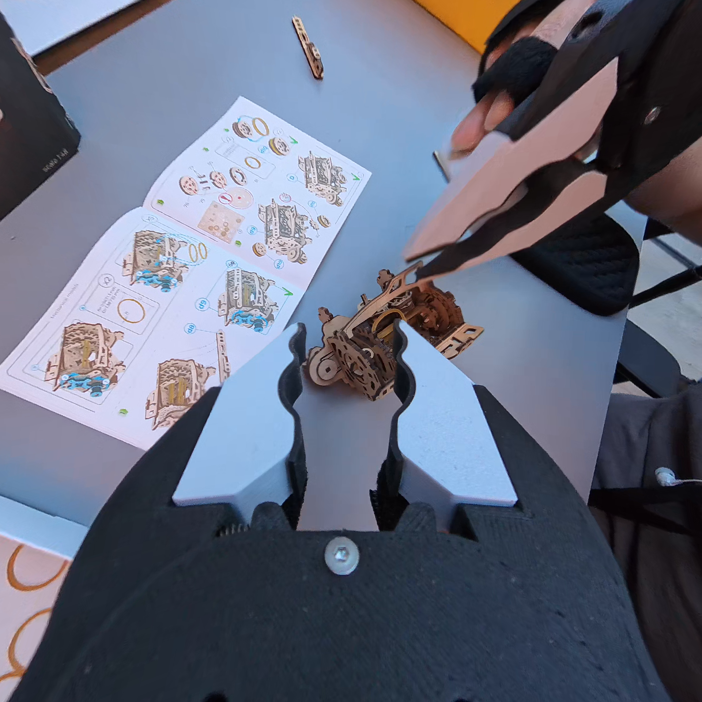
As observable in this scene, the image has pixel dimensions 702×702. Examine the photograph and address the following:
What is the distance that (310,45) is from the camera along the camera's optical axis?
0.305m

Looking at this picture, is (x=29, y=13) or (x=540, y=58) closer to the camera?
(x=540, y=58)

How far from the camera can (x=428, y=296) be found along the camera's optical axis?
20.8cm

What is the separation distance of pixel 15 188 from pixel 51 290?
0.074 meters

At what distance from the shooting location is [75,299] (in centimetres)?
20.1

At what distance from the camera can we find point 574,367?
0.983ft

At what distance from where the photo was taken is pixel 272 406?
86mm

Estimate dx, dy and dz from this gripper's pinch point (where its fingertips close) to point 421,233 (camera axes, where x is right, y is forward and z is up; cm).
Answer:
(3.6, -0.3, 4.5)

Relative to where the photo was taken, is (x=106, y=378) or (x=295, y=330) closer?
(x=295, y=330)

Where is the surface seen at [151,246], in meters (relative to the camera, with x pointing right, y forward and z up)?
(-0.148, 0.218, 0.077)

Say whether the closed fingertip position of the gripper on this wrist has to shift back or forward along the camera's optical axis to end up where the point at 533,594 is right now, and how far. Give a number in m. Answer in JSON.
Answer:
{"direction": "back", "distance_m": 0.107}

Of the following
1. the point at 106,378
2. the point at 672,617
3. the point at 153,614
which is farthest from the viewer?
the point at 672,617

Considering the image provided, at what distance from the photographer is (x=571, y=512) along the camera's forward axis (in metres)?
0.060

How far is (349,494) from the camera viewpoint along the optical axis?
216 mm

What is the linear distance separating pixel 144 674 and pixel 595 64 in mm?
198

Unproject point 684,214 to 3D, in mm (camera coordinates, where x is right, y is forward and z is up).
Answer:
(323, 285, 132)

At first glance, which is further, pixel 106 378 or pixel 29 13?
pixel 29 13

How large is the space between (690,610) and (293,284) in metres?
0.399

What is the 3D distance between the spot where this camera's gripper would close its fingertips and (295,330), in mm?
37

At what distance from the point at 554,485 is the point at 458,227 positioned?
0.120m

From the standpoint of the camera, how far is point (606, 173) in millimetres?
146

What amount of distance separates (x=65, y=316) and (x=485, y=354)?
0.329 meters

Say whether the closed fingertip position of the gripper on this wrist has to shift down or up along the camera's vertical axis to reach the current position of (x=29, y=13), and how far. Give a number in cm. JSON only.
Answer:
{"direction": "up", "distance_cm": 26.4}

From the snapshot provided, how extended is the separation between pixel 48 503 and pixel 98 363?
85 millimetres

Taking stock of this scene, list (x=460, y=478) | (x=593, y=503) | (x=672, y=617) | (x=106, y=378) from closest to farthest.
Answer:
(x=460, y=478) < (x=106, y=378) < (x=672, y=617) < (x=593, y=503)

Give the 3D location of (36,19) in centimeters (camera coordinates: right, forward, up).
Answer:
(-26.0, 24.3, 27.4)

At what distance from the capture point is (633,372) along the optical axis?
48.2 centimetres
